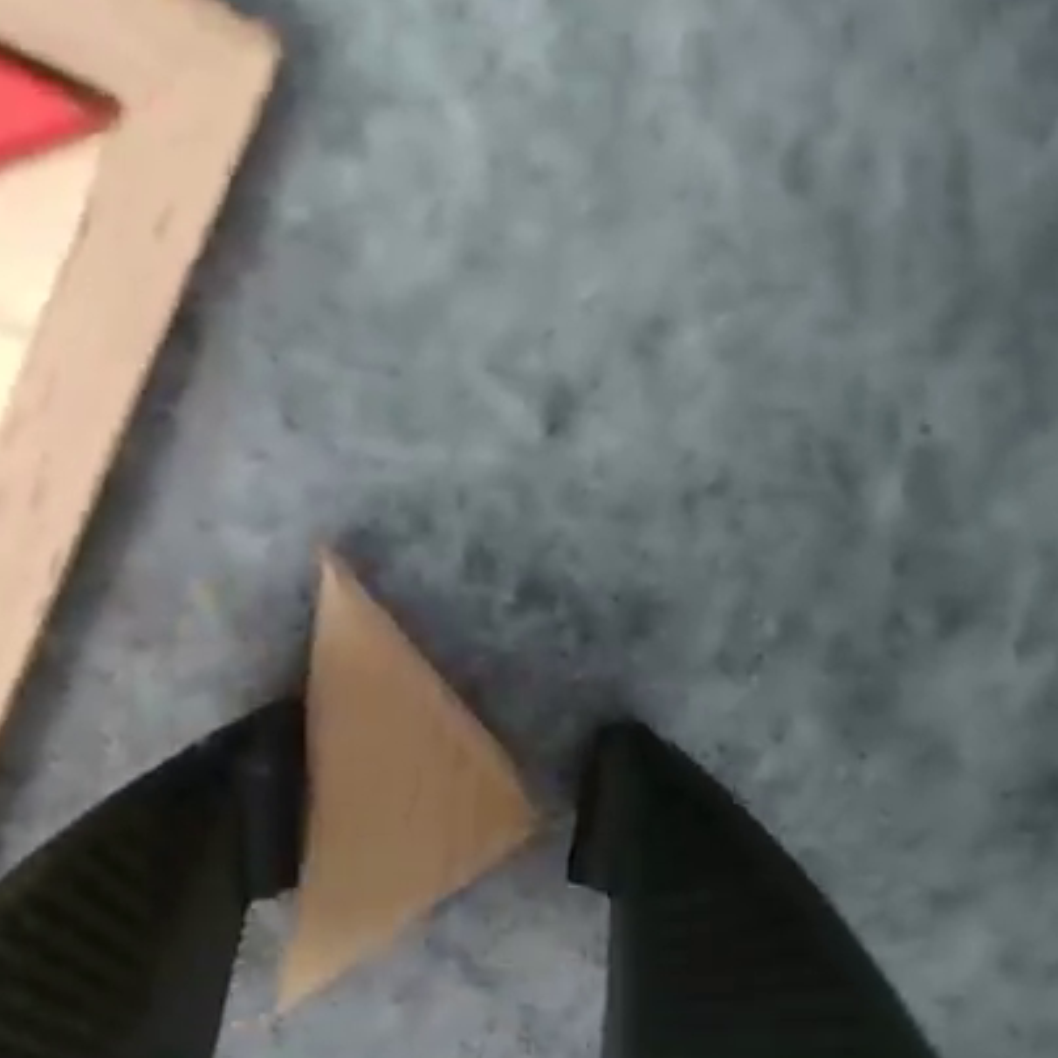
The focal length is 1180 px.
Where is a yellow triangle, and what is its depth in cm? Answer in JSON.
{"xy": [417, 800], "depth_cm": 10.9}
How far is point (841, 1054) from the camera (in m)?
0.081
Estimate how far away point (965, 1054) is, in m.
0.134
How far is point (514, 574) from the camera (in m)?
0.114
